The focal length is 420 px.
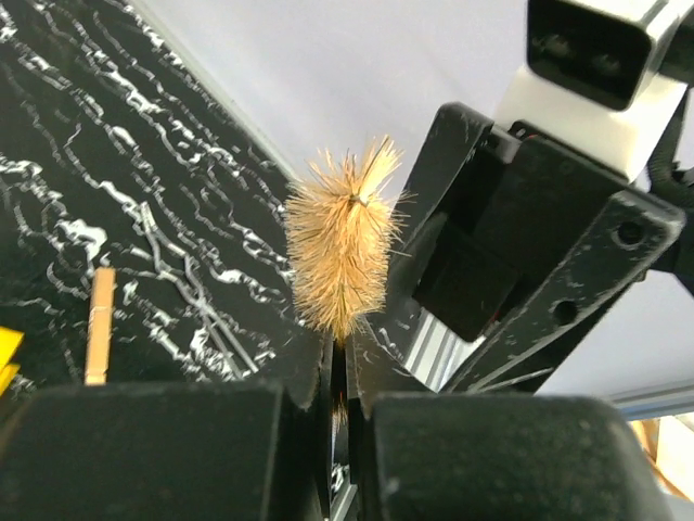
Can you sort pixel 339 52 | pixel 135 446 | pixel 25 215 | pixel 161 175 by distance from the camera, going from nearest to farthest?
pixel 135 446 → pixel 25 215 → pixel 161 175 → pixel 339 52

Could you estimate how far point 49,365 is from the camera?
32.4cm

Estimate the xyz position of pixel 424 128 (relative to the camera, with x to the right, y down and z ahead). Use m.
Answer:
(0.096, -0.172, 0.534)

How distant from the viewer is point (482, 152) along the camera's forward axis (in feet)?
0.56

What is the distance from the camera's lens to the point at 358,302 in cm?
10.7

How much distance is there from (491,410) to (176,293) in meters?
0.42

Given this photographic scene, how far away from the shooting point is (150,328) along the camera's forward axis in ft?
1.25

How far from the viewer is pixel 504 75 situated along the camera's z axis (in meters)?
0.47

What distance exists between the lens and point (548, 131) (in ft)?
0.55

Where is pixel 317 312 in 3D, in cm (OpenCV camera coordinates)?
(-0.8, 1.2, 10.9)

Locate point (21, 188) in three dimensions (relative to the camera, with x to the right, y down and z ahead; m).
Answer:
(-0.286, -0.066, 0.365)

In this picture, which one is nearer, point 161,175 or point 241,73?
point 161,175

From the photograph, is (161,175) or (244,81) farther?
(244,81)

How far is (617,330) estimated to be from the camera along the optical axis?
1.957 feet

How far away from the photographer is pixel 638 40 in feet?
0.41

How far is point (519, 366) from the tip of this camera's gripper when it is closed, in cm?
7.2

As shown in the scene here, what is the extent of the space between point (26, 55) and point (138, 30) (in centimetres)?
14.6

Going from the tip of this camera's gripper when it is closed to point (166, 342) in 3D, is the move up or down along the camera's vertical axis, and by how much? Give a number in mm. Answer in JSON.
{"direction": "down", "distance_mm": 52}

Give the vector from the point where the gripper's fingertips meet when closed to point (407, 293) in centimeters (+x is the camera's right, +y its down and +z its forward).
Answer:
(3.0, -0.5, 5.7)

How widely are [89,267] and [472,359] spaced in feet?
1.16

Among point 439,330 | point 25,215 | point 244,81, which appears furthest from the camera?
point 439,330

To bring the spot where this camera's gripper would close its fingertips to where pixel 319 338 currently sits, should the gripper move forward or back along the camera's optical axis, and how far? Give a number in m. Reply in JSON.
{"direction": "back", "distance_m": 0.037}

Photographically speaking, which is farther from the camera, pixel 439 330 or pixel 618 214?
pixel 439 330

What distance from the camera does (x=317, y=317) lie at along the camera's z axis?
0.11 metres

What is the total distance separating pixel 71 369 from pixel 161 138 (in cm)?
26.9

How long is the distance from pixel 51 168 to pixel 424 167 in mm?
378

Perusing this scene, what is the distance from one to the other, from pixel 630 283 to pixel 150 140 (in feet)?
1.57
